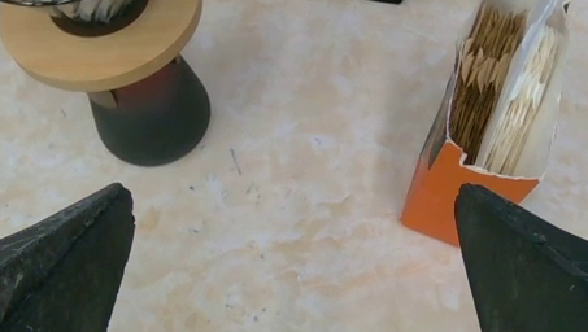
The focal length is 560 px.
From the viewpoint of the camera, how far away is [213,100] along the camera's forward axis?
0.468 metres

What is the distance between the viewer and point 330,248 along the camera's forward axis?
0.409 m

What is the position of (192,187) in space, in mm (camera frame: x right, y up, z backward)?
(-77, -16, -434)

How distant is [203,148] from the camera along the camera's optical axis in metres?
0.448

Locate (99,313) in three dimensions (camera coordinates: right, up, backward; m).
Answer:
(-0.043, -0.032, -0.128)

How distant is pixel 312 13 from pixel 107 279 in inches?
16.13

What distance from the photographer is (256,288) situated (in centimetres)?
39.9

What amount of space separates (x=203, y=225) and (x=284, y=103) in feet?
0.392

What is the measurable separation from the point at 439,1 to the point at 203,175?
0.873 feet

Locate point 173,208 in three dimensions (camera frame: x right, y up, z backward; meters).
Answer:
(-0.090, -0.031, -0.428)

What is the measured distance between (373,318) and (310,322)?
4.2 centimetres

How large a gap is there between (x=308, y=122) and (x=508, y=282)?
348 mm

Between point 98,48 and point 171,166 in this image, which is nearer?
point 98,48

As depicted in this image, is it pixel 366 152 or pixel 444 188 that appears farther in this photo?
pixel 366 152

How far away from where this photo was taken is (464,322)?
384 millimetres

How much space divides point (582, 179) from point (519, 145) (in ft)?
0.440

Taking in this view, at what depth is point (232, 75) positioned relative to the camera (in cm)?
47.7

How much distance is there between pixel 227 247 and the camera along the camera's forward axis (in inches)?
16.25

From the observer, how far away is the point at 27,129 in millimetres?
462

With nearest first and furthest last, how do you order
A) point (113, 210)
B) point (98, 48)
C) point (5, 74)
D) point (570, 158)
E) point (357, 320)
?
1. point (113, 210)
2. point (98, 48)
3. point (357, 320)
4. point (570, 158)
5. point (5, 74)

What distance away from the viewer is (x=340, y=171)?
0.434 metres

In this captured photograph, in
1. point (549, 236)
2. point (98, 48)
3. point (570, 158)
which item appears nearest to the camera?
point (549, 236)

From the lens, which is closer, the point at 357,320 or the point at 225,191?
the point at 357,320
